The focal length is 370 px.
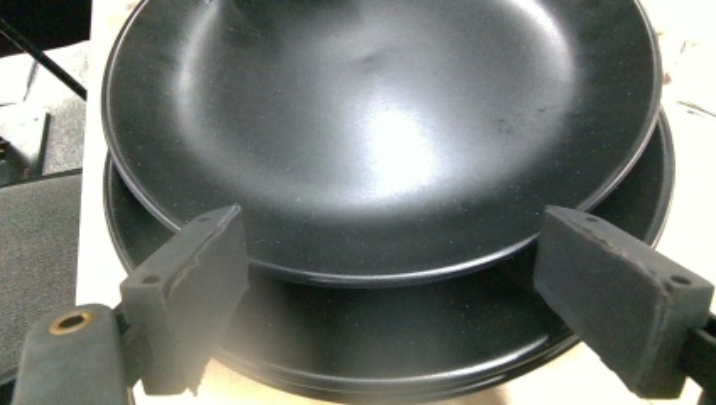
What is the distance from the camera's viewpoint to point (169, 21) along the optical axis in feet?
0.564

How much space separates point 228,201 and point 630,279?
11.7cm

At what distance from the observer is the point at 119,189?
0.126 metres

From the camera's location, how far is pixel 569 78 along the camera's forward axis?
0.477 ft

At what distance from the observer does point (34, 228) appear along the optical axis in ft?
0.957

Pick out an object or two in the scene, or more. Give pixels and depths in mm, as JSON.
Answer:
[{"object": "top plate", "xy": [380, 127], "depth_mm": 153}]

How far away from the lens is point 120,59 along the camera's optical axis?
15.1cm

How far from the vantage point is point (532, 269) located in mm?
97

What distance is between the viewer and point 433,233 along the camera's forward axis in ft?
0.373

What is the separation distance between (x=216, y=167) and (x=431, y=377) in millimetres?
106

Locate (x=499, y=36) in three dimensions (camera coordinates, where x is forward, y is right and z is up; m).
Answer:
(0.172, 0.067, 0.078)

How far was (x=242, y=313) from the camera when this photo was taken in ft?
0.323

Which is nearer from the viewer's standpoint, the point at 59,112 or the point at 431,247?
the point at 431,247

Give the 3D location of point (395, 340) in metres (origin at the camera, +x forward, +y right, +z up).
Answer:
(0.106, 0.011, -0.040)

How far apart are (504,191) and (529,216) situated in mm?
19

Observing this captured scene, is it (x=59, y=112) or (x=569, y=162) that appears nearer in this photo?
(x=569, y=162)

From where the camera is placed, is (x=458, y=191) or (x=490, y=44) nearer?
(x=458, y=191)

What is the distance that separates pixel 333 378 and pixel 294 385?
0.037 feet
